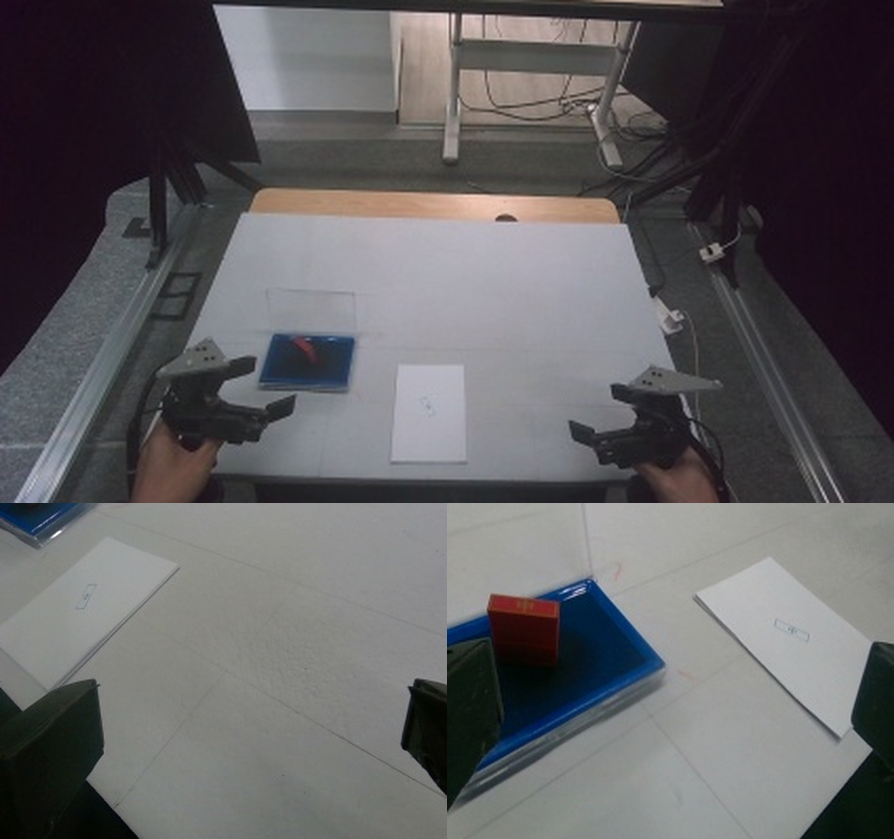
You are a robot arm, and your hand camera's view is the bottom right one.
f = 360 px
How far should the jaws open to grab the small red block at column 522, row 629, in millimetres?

About 33 millimetres across.

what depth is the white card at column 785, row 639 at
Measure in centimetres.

It's 28.2 centimetres away.

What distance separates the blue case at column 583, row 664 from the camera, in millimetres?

It's 211 millimetres away.

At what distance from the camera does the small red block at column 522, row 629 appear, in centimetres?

It's roughly 18.1 centimetres from the lens.

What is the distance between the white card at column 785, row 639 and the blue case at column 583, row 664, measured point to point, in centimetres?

~16.3 centimetres

